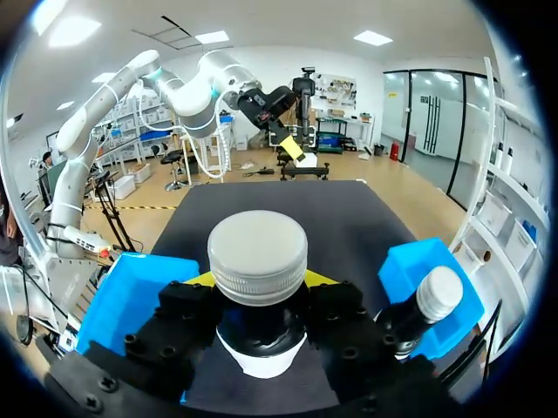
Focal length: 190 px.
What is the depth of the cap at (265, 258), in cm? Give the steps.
True span ≈ 4.1 cm
Edge pixels: (209, 258), (306, 258)
Span in pixels = 306 − 209 = 97 px
Depth = focal length × true span ÷ span in pixels = 190 × 4.1 ÷ 97 = 8.0 cm
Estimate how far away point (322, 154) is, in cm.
357.0
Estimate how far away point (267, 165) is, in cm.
302.0
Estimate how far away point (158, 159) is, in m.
3.398
